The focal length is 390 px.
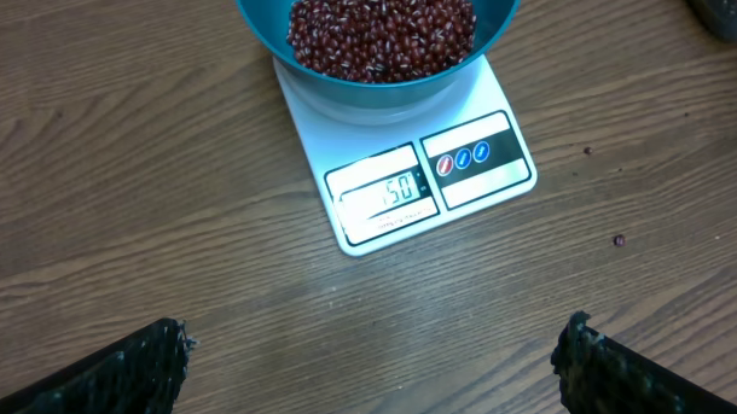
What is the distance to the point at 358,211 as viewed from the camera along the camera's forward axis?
274 mm

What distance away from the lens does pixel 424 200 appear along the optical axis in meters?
0.28

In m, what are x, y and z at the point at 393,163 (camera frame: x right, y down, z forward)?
(0.018, -0.031, 0.279)

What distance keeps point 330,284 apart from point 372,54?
160 millimetres

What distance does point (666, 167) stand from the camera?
0.30 metres

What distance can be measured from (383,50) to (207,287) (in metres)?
0.20

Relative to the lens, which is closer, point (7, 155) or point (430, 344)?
point (430, 344)

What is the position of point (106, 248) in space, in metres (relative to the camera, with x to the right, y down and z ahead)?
(-0.191, 0.030, 0.289)

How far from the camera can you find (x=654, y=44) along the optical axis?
1.053 ft

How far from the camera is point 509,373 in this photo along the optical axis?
266 mm

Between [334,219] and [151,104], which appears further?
[151,104]

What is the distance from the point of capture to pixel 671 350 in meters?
0.27

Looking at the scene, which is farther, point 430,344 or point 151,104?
point 151,104

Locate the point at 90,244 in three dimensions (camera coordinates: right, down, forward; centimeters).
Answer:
(-20.3, 2.7, 28.9)

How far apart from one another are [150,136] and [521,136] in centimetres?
28.3

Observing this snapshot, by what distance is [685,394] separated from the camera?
0.06 meters

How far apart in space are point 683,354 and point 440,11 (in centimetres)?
29.1

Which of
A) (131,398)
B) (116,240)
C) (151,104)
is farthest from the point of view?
(151,104)

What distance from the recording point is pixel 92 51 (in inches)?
12.81

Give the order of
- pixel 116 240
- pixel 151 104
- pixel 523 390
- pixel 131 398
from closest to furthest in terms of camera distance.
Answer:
pixel 131 398 → pixel 523 390 → pixel 116 240 → pixel 151 104

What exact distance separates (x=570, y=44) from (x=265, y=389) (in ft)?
1.17

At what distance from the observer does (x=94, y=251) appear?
288 millimetres

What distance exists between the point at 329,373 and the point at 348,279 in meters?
0.06
